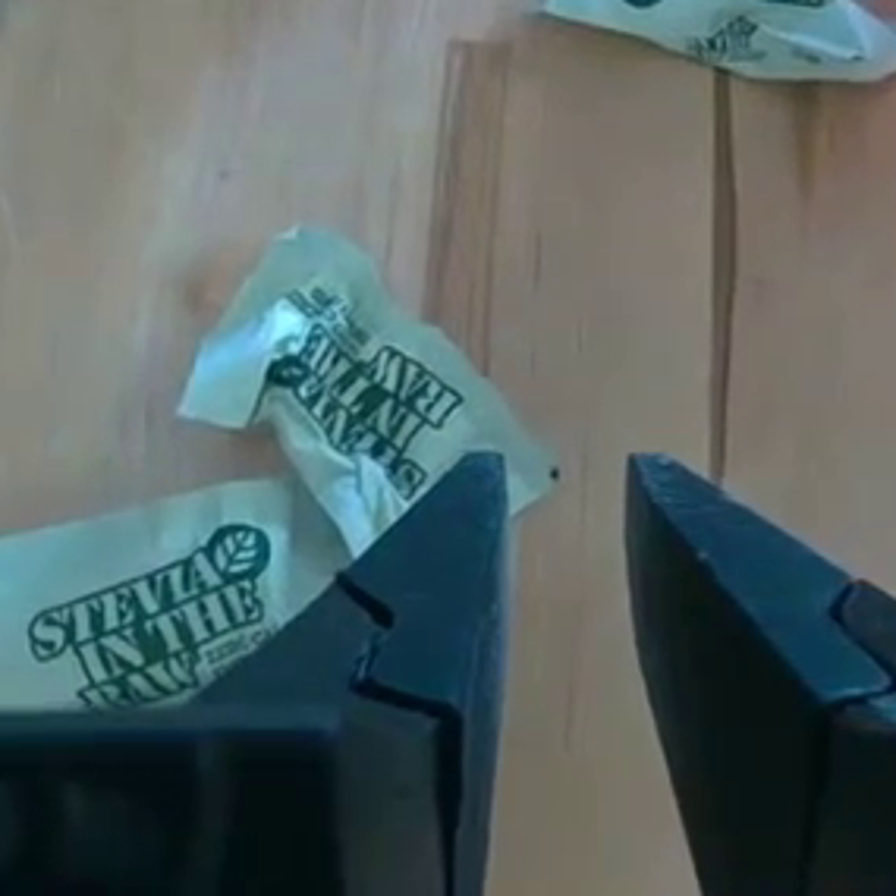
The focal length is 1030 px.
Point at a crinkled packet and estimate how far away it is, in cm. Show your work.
Pixel: (325, 366)
Endpoints: (309, 490), (438, 331)
Apparent size = √((438 - 309)² + (490 - 331)²) = 205 px
Actual size ≈ 2.9 cm
Distance = focal length · actual size / apparent size = 1030 · 2.9 / 205 = 14.6 cm
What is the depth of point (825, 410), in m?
0.150
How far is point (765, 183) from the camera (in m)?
0.160
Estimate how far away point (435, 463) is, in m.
0.145
